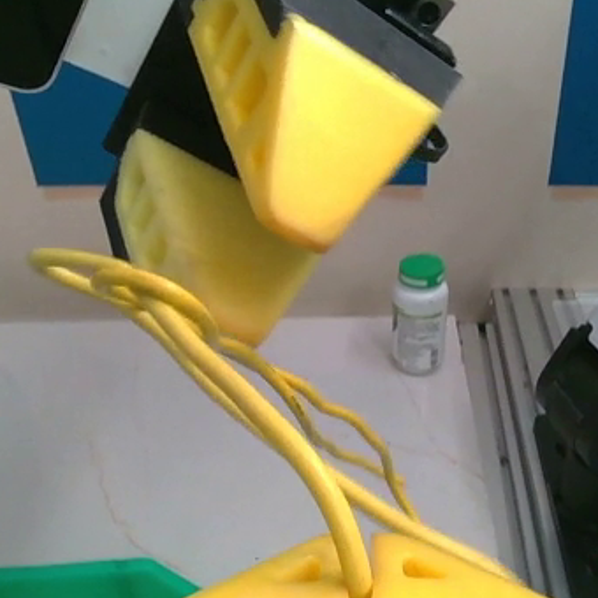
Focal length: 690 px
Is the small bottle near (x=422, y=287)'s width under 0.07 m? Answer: Yes
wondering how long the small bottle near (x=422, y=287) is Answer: Roughly 0.114 m
